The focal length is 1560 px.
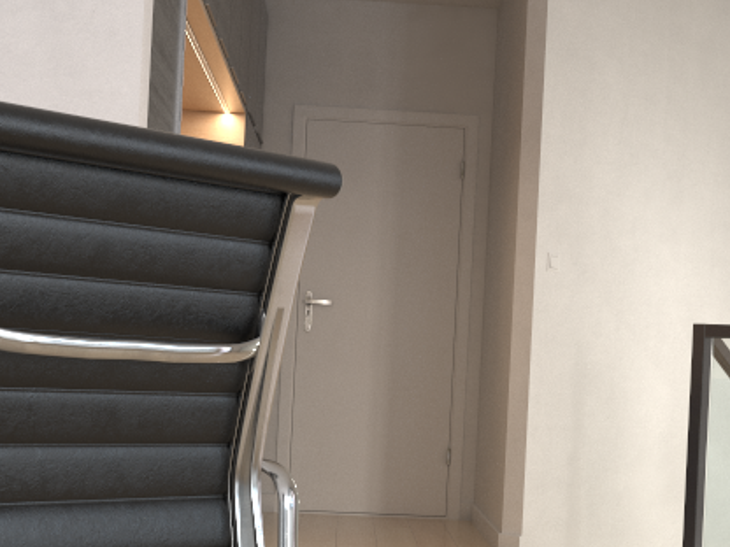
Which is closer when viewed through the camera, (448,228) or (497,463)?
(497,463)

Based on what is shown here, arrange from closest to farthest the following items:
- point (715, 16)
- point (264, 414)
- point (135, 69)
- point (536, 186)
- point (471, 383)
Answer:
point (264, 414), point (135, 69), point (536, 186), point (715, 16), point (471, 383)

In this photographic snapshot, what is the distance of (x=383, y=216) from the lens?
8.20m

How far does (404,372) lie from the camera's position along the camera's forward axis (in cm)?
814

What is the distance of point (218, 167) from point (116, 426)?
0.29 meters

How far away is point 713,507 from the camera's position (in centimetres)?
569

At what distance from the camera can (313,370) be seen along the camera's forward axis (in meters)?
8.14

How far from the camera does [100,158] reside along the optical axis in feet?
4.76

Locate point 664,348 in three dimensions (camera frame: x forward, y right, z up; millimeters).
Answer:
(7289, 1415, -352)

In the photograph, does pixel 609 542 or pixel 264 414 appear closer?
pixel 264 414

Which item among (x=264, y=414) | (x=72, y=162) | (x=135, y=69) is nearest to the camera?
(x=72, y=162)

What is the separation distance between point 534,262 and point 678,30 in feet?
5.09

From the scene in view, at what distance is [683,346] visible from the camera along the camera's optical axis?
292 inches

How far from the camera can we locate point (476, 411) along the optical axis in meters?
8.14

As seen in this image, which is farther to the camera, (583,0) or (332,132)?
(332,132)

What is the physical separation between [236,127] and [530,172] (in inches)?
52.6

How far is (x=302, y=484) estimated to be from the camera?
26.6 feet

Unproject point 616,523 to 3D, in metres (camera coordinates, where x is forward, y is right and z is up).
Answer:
(7.01, 1.15, -1.14)

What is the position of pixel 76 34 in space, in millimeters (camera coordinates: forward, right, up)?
(3613, -653, 541)

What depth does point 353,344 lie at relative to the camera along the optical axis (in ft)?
26.8

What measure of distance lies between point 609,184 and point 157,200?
5.58m

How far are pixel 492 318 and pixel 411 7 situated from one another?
178cm

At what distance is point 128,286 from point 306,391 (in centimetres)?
659
